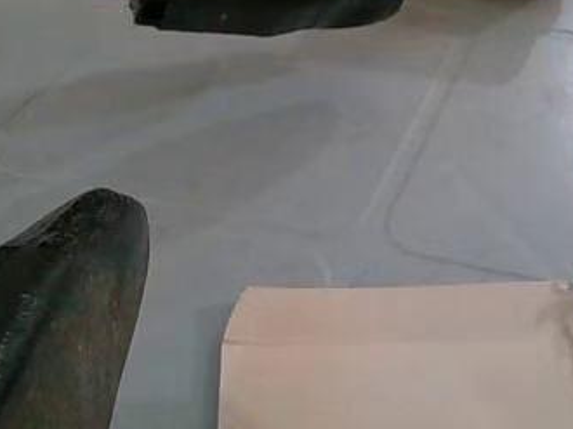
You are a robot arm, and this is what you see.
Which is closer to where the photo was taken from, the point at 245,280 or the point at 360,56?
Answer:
the point at 245,280
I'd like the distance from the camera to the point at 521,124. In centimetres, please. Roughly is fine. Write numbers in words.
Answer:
nineteen centimetres
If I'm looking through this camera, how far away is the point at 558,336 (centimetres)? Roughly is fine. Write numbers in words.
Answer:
fifteen centimetres
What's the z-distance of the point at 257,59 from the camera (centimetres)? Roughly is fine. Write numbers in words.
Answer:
twenty-one centimetres
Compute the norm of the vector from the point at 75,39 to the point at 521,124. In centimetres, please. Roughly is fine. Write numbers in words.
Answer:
fourteen centimetres
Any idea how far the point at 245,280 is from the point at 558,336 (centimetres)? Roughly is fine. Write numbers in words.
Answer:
seven centimetres
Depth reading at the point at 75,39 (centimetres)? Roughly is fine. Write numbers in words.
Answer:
twenty-two centimetres
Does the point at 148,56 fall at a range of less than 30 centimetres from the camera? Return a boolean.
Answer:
true
